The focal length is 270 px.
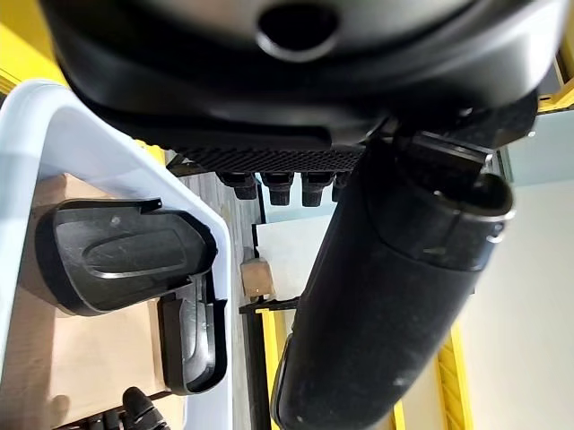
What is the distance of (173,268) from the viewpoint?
43.8 centimetres

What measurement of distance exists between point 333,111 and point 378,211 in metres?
0.023

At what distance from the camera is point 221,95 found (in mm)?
51

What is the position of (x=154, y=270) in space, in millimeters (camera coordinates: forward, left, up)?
(406, 216, -66)

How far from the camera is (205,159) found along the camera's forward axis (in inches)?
3.07

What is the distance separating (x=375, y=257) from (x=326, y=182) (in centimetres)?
7.3

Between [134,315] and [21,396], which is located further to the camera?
[134,315]

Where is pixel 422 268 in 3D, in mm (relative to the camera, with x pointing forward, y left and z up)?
(61, -28, -10)

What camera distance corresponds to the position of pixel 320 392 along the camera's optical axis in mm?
85

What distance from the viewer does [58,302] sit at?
30.2cm

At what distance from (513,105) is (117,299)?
0.416 metres

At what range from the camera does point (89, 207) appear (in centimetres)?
34.4

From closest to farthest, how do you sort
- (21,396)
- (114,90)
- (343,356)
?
(114,90) < (343,356) < (21,396)

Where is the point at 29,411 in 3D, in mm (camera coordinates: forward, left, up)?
(259, 266, -183)

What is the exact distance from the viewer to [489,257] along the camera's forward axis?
60mm

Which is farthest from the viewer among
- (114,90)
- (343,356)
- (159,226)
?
(159,226)

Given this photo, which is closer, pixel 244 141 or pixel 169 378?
pixel 244 141

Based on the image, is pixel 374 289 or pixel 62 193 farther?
pixel 62 193

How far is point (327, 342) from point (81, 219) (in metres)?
0.376

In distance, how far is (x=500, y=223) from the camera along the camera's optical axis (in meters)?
0.055

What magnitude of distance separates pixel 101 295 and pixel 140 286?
53mm

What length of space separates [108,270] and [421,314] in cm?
39.1

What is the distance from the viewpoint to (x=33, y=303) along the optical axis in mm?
296
